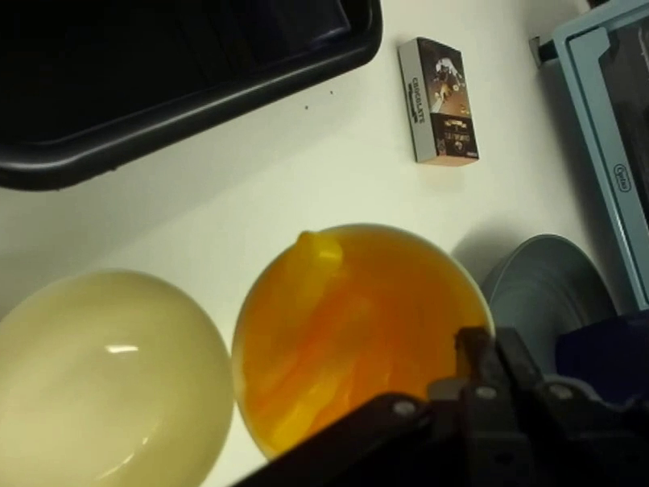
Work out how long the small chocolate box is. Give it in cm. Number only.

8.1

